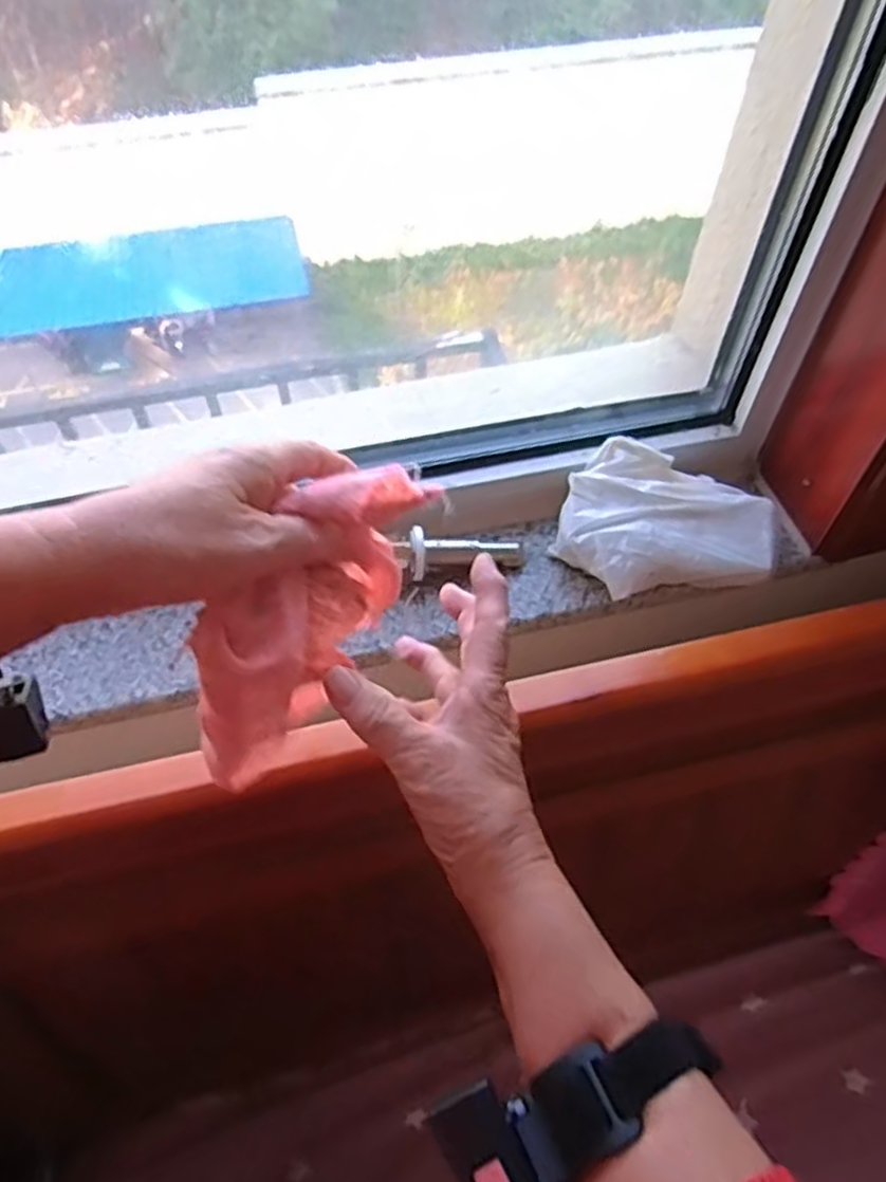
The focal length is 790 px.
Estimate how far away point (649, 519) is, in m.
0.58
